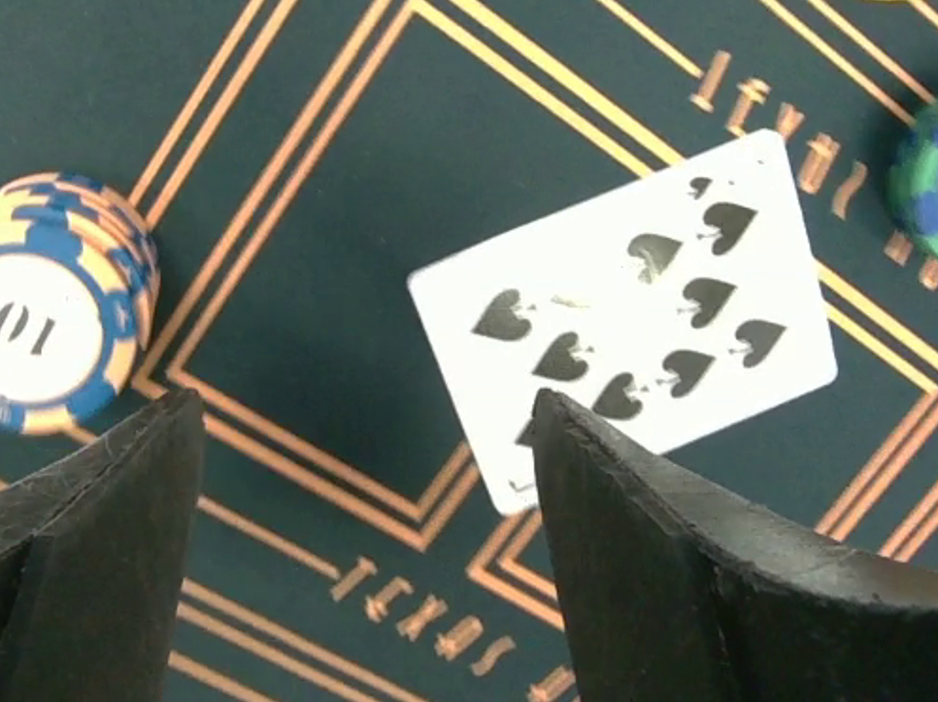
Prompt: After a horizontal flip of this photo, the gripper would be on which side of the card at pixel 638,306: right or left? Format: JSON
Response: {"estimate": "right"}

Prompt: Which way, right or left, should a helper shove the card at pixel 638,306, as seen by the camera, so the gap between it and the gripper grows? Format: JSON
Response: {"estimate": "right"}

